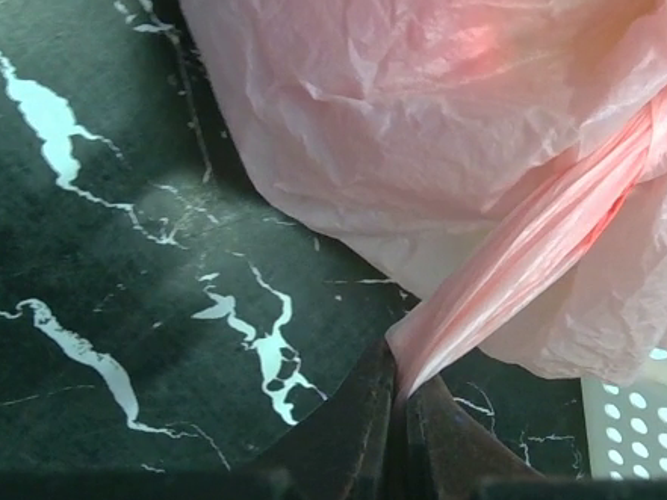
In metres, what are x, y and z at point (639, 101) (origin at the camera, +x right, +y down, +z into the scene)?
(0.057, -0.028, 0.117)

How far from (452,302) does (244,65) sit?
8.6cm

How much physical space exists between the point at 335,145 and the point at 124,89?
0.064 metres

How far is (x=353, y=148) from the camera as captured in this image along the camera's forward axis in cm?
15.4

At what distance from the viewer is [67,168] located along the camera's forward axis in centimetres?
18.0

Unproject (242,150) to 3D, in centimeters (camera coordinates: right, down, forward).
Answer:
(-2.4, -2.7, 18.4)

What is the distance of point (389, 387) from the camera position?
0.367 ft

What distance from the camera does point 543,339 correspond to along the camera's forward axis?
14.5 cm

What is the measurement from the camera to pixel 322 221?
183mm

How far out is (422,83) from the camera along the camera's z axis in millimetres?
139

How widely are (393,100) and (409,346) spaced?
5.6cm

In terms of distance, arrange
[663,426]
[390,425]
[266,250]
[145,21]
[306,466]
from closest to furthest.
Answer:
1. [306,466]
2. [390,425]
3. [145,21]
4. [266,250]
5. [663,426]

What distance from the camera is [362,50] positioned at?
145 mm

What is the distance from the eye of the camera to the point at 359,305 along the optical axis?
0.237 meters

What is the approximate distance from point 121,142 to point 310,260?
2.75 inches

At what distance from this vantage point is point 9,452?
0.186 m

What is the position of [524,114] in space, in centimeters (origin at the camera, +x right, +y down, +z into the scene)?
(3.7, -2.7, 12.6)

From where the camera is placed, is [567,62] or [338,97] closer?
[567,62]

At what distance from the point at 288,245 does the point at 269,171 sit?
41 millimetres

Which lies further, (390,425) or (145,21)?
(145,21)

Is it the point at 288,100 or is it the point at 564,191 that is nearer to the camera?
the point at 564,191

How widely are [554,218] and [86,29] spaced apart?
0.420 ft

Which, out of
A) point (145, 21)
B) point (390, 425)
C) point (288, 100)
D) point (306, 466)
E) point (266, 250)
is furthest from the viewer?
point (266, 250)
